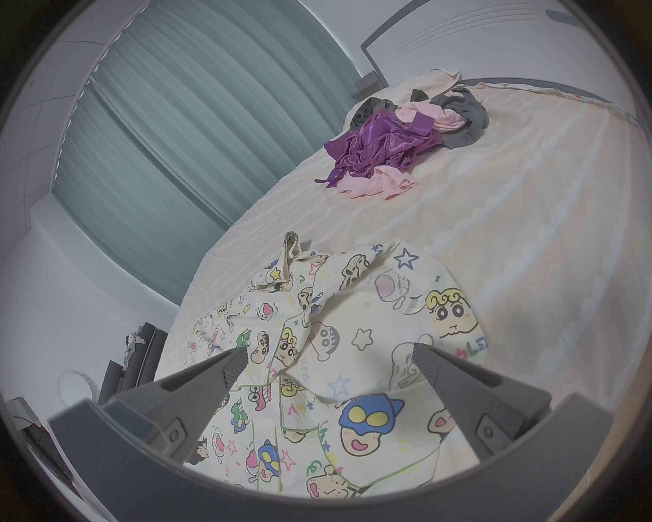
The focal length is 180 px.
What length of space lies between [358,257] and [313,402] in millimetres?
162

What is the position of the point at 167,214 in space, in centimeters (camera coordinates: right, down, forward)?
(-152.6, -45.4, 130.9)

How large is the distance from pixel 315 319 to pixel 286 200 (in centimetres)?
56.6

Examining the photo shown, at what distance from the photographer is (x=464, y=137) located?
235 mm

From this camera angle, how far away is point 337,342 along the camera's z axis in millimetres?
182

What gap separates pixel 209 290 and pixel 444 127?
875 millimetres

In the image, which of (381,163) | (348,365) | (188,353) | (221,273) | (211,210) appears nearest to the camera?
(348,365)

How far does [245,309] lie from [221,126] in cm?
149.3

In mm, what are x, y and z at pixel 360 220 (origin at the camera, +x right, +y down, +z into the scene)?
(58, -69, 288)

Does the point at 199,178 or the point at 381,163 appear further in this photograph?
the point at 199,178

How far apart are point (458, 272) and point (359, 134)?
1.172 ft

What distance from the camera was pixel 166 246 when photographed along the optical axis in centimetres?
148.6

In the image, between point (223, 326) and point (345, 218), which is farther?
point (223, 326)

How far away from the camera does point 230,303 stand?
398 millimetres

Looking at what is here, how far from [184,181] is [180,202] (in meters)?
0.203

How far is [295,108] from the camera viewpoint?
108.9cm

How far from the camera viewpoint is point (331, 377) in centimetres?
16.0

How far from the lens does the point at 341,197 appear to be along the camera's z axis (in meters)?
0.383

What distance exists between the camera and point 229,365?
0.232ft

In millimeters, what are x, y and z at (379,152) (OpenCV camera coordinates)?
(98, -198, 283)

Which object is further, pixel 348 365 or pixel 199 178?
pixel 199 178

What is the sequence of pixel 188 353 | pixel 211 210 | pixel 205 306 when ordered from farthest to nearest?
pixel 211 210 > pixel 205 306 > pixel 188 353

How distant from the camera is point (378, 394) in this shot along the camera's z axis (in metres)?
0.100
